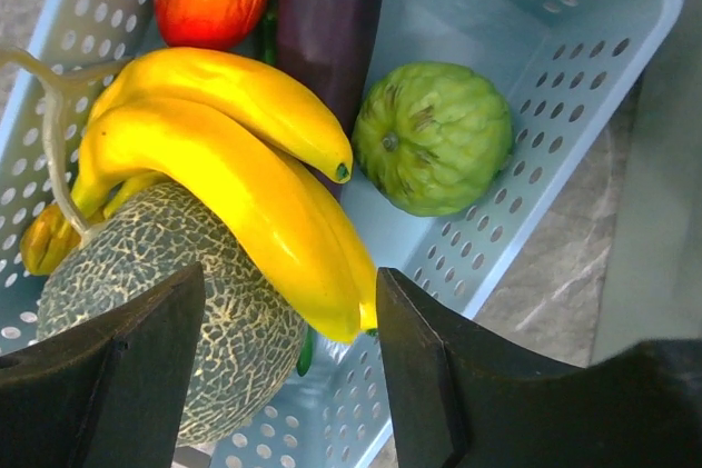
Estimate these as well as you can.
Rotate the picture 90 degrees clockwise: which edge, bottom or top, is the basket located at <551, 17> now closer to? bottom
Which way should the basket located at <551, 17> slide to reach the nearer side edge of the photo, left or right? right
